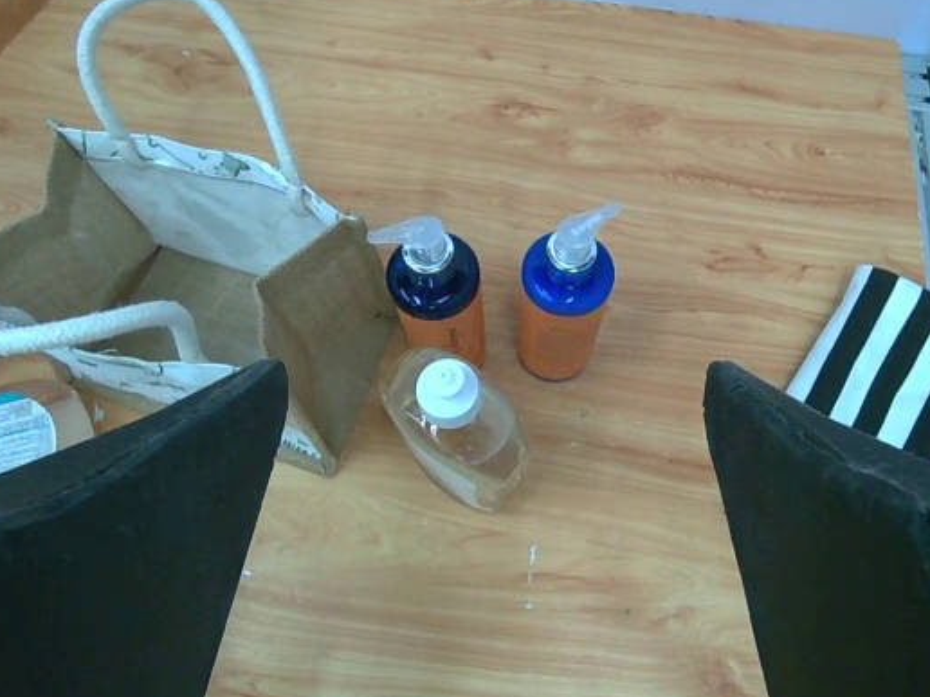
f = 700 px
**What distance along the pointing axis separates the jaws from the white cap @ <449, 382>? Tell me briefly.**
About 9.6 cm.

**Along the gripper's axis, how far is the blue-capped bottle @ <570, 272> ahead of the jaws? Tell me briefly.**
The blue-capped bottle @ <570, 272>: 17.9 cm.

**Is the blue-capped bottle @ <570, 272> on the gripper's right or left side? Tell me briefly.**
I'm going with right.

